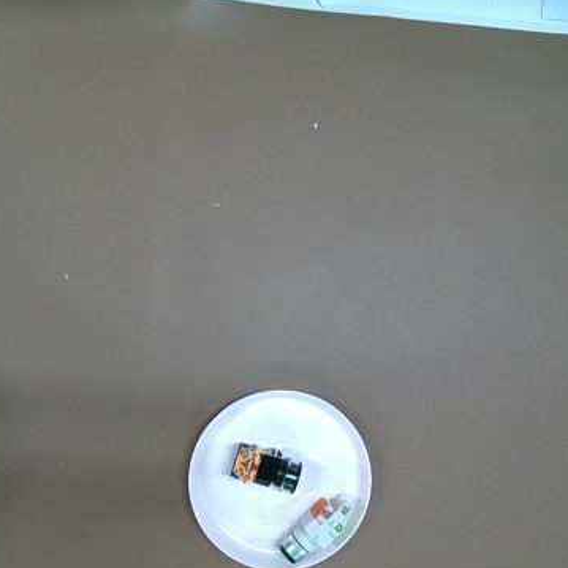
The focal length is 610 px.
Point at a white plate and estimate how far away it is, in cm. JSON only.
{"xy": [246, 519], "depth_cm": 63.1}
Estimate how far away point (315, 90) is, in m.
0.619
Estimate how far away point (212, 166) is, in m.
0.619
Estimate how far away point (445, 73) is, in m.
0.623
